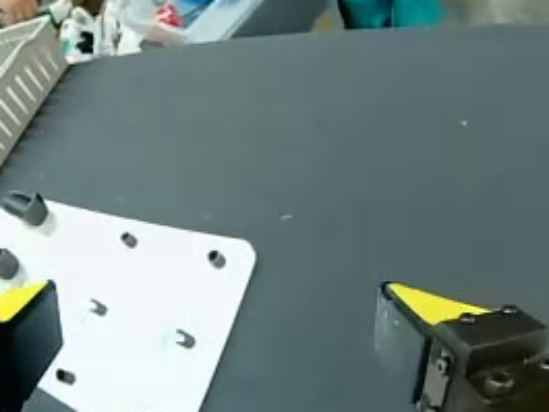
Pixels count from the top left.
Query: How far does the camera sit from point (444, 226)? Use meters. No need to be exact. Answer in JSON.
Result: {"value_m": 0.28}
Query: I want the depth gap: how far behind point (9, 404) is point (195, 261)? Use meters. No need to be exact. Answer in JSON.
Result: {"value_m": 0.24}
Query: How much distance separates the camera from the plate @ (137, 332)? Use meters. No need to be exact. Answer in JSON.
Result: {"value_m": 0.29}
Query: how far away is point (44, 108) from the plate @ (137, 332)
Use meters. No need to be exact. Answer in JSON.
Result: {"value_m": 0.37}
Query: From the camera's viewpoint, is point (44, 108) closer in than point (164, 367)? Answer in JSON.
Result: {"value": false}
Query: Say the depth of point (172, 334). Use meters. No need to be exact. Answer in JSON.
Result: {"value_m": 0.28}
